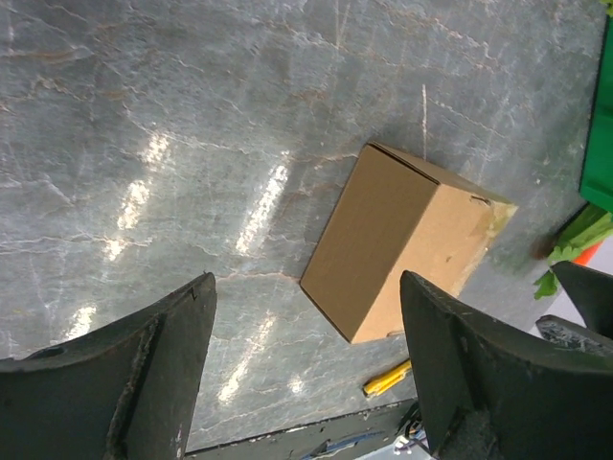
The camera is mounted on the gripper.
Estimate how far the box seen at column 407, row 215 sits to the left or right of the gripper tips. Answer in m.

right by 0.055 meters

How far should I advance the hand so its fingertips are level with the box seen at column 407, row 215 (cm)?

5.8 centimeters

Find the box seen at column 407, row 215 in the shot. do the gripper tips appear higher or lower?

lower

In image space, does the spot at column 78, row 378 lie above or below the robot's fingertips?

below

